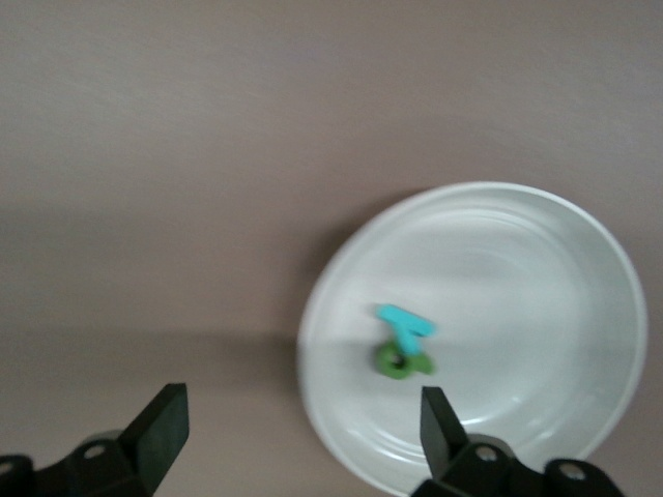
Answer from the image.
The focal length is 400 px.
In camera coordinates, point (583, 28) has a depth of 9 inches.
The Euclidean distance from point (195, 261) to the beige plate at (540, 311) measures 8 inches.
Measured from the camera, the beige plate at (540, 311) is 10 inches away.
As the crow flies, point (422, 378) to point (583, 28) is 9 inches.
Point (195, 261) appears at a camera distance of 9 inches.
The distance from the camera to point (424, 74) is 9 inches.
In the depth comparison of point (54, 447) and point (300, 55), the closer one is point (300, 55).
